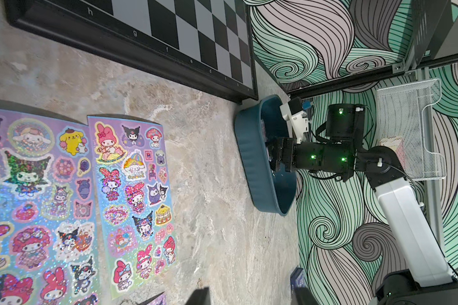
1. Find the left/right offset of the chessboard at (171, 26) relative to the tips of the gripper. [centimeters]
left 9.5 cm
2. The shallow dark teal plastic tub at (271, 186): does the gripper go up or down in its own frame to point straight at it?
down
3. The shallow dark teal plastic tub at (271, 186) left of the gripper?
no
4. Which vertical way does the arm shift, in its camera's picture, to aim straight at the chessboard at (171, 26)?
up
